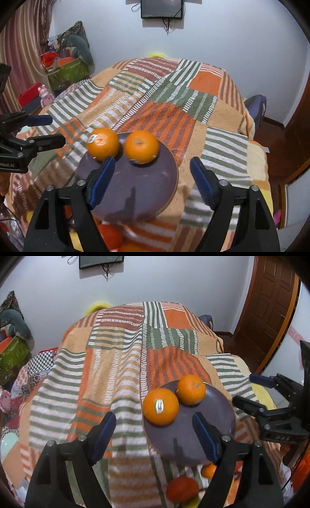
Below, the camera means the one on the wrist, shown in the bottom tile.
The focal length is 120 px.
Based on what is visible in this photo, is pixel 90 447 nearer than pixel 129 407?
Yes

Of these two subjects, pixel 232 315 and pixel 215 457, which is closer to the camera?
pixel 215 457

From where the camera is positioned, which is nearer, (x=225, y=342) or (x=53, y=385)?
(x=53, y=385)

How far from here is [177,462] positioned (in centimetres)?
16.2

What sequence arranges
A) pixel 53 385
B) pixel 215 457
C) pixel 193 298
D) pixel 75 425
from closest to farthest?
pixel 215 457 < pixel 75 425 < pixel 53 385 < pixel 193 298

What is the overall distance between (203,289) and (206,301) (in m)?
0.20

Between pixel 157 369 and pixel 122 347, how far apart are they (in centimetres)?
15.3

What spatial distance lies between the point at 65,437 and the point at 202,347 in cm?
51.0

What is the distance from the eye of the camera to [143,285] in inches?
35.75

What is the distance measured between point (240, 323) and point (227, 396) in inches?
81.15

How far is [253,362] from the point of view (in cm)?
147.0

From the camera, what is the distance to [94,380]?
258 mm

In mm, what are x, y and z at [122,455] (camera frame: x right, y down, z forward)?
(-55, 124, 173)

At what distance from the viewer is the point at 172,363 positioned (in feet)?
1.13

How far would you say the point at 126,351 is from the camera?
1.150 ft

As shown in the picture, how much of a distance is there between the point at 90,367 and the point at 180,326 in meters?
0.37

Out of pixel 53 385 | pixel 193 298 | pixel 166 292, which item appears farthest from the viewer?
pixel 193 298

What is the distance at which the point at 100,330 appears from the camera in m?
0.36

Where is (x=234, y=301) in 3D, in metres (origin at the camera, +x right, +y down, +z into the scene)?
(1.276, -1.279, 1.304)

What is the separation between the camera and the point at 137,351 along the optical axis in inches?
12.49

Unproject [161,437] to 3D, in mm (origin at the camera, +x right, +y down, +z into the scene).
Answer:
(11, 99, 202)

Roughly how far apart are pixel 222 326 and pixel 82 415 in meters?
2.17

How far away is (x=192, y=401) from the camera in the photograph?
0.748 ft
